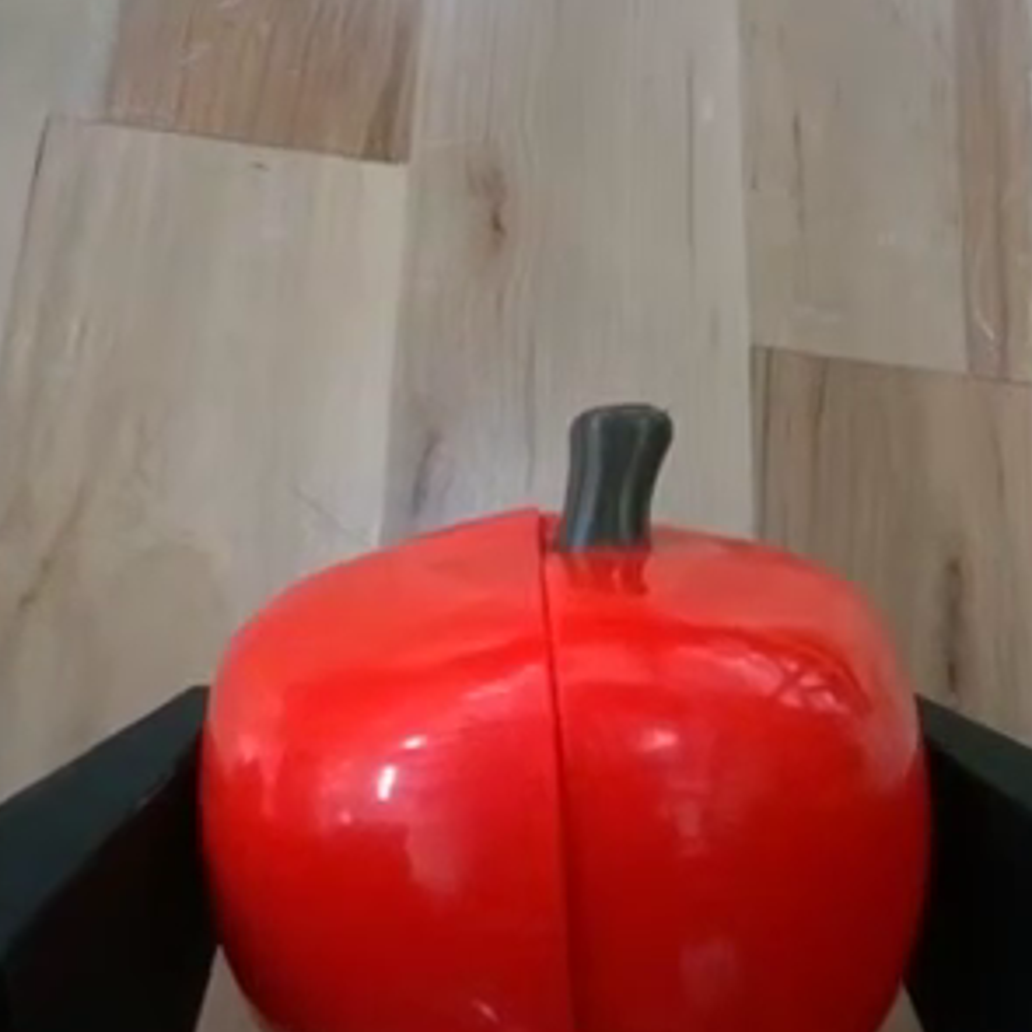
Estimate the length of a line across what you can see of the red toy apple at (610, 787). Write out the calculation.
Physical span: about 5.0 cm
Edges: (204, 787), (925, 787)
Span in the image = 925 - 204 = 721 px
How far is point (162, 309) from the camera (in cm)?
12.8
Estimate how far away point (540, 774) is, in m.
0.069
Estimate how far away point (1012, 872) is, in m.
0.079
